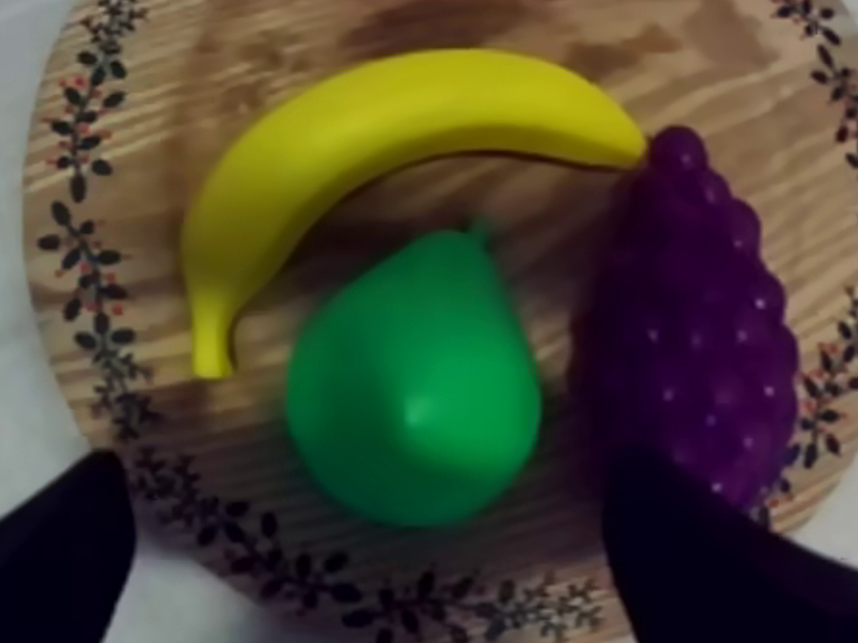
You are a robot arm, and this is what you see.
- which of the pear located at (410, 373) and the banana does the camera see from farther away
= banana
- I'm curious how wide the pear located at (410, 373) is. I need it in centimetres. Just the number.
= 5.9
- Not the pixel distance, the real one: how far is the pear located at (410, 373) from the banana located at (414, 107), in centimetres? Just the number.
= 7.5
